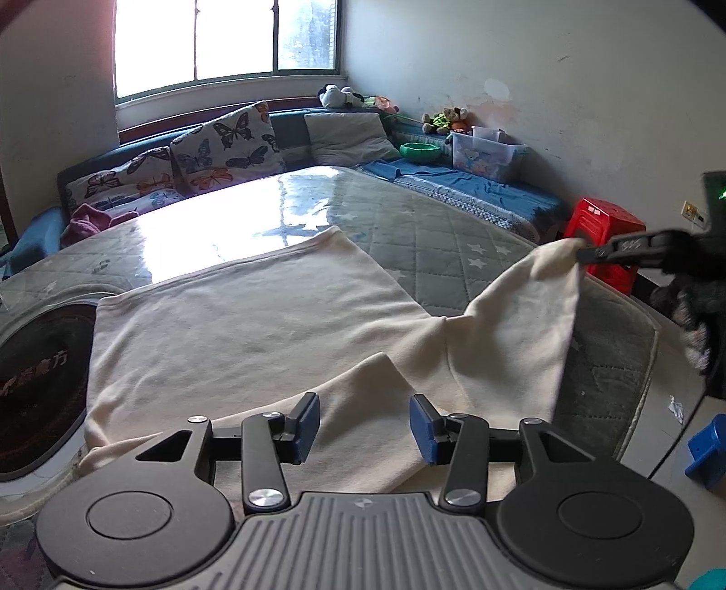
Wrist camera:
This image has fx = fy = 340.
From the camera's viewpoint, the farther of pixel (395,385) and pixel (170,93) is pixel (170,93).
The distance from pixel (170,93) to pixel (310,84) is 1198 mm.
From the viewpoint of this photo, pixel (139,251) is 382 mm away.
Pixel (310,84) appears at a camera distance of 2360 mm.
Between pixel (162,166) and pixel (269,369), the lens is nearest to pixel (269,369).
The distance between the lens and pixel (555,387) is 212 mm.
